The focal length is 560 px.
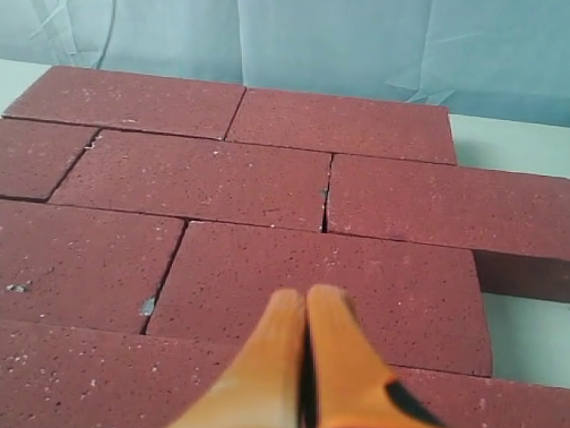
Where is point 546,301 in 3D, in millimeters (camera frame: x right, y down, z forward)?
(227, 76, 481)

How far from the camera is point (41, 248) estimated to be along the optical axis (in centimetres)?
45.4

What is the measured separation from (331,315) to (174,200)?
0.412 metres

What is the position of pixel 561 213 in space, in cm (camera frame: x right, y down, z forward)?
(24.9, -0.1, 49.5)

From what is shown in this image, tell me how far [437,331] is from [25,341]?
28.0 centimetres

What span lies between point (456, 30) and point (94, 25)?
493 millimetres

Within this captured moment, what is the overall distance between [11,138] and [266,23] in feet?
1.124

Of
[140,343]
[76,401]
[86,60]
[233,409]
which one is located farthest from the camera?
[86,60]

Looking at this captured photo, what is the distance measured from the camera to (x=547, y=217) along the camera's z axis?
49.0cm

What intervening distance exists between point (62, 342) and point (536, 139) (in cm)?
56.7

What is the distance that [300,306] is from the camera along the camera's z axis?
0.106 m

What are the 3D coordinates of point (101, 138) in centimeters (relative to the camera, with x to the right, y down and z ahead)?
(-18.4, -7.6, 56.9)

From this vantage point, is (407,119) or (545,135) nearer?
(407,119)

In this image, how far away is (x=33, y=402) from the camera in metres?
0.356

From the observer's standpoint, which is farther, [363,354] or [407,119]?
[407,119]

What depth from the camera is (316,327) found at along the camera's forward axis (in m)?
0.099

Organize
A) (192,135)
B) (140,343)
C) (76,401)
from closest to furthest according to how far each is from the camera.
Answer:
(76,401) → (140,343) → (192,135)

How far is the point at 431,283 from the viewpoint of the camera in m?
0.431

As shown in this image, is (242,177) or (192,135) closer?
(242,177)

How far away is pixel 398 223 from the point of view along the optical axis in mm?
481

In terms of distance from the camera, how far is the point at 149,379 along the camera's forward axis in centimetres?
36.7

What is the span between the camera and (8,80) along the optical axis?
75.0 cm

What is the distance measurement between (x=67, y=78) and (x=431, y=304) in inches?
19.35
